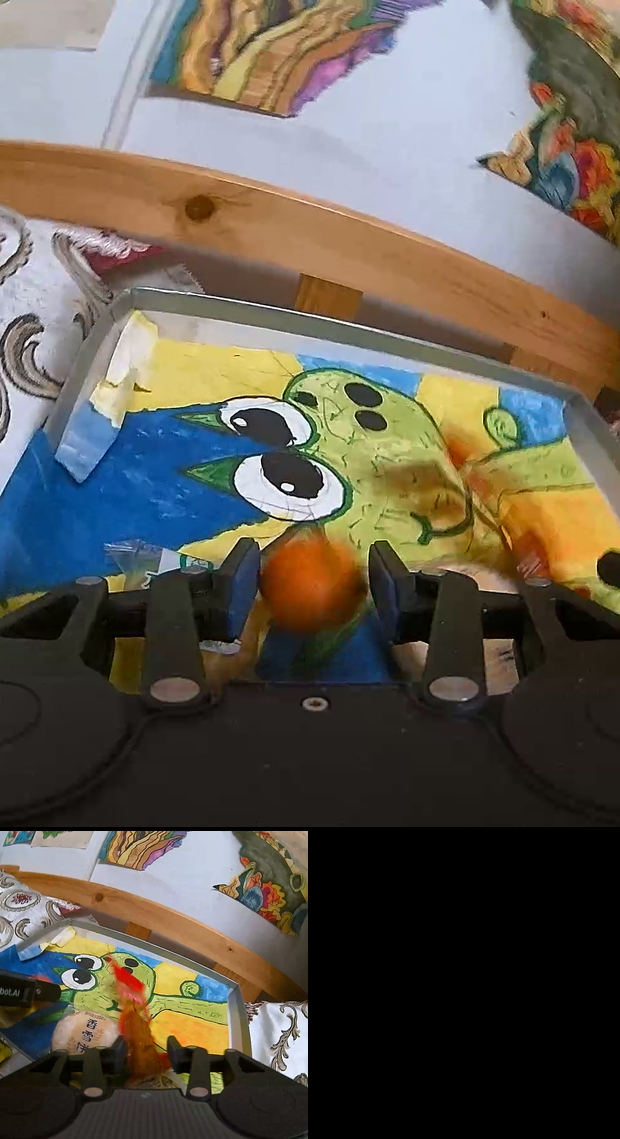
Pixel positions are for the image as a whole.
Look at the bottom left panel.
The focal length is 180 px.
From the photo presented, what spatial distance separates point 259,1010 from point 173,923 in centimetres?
22.0

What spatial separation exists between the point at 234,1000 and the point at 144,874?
0.33 m

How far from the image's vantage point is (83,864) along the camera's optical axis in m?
0.37

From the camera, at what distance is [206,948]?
328 mm

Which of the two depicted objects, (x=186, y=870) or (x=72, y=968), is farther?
(x=186, y=870)

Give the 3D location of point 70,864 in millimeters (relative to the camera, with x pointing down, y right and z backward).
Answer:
(-338, -224, -373)

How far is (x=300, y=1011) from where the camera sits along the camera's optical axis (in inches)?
8.92

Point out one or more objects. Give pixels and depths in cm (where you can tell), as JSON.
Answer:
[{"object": "round pale rice-cracker packet", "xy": [86, 1031], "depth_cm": 15.8}, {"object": "long orange-red snack packet", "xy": [134, 1017]}, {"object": "tray", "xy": [237, 1012], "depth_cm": 25.5}]

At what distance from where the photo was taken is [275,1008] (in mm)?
258

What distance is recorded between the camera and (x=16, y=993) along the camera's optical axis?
0.271 feet

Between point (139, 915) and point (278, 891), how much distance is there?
0.33 m

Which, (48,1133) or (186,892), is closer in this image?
(48,1133)

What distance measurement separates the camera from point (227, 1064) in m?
0.08

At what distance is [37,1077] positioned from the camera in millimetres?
53

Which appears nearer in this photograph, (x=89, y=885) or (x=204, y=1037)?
(x=204, y=1037)

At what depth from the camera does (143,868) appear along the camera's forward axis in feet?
1.16

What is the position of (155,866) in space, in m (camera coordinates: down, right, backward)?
(-0.272, 0.006, -0.348)

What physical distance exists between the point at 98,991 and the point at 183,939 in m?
0.19
